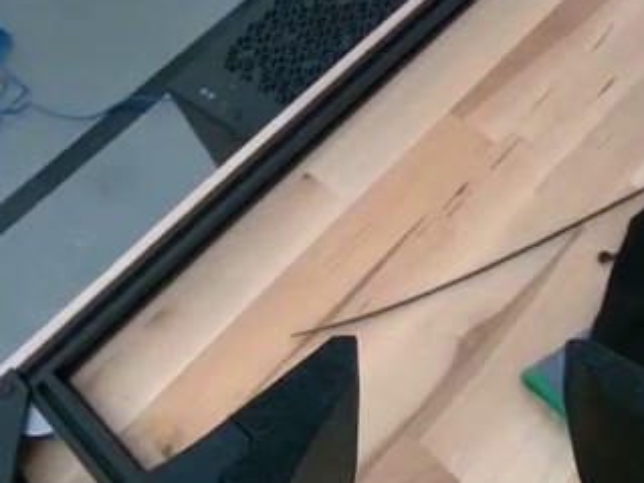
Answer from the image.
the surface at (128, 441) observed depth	416 mm
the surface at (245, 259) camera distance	453 mm
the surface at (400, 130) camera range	471 mm
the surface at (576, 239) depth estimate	409 mm
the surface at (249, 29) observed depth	902 mm
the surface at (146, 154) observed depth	1579 mm
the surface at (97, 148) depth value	1617 mm
